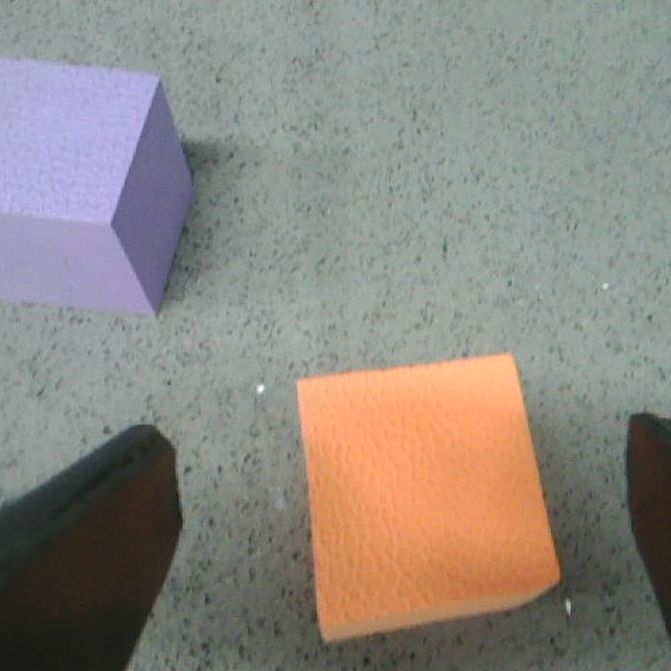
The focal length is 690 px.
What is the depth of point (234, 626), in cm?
20.8
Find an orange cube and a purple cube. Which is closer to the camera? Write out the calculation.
Orange cube: pixel (428, 506), depth ≈ 16.9 cm
Purple cube: pixel (68, 183), depth ≈ 20.6 cm
Comparison: 16.9 < 20.6
Closer to the camera: orange cube
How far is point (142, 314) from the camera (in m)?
0.25
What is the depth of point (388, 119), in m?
0.30
